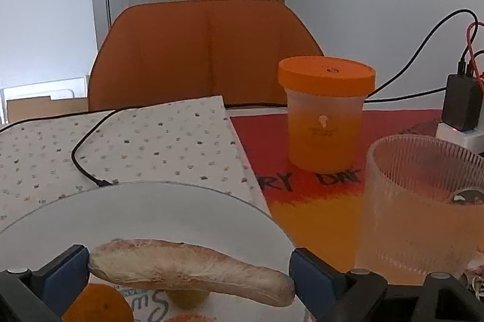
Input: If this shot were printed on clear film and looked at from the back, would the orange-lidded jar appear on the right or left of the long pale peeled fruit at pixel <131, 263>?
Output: Left
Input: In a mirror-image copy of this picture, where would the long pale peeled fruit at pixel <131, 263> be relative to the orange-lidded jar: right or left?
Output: Right
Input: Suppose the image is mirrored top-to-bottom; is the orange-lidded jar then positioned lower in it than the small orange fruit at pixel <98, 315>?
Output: Yes
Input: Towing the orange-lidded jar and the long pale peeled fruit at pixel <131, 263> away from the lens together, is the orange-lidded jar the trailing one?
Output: No
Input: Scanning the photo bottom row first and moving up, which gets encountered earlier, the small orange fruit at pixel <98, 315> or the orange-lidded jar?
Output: The small orange fruit
